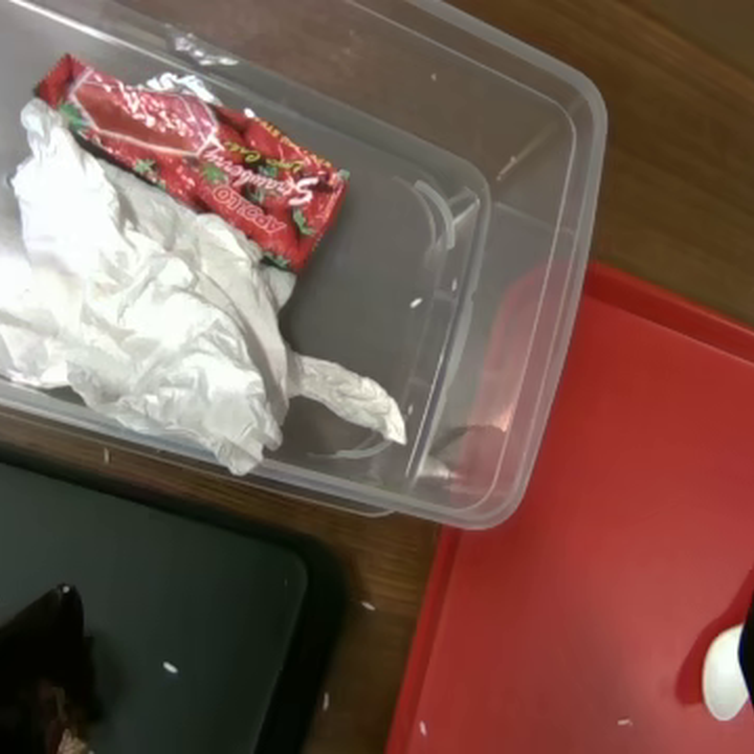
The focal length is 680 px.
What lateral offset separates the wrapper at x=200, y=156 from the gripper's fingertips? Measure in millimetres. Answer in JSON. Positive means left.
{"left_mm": 98}
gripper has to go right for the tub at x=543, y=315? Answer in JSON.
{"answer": true}
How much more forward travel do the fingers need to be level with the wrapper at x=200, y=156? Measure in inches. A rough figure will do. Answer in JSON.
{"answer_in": 10}
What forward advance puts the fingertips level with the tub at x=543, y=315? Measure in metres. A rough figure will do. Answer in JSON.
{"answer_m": 0.17}
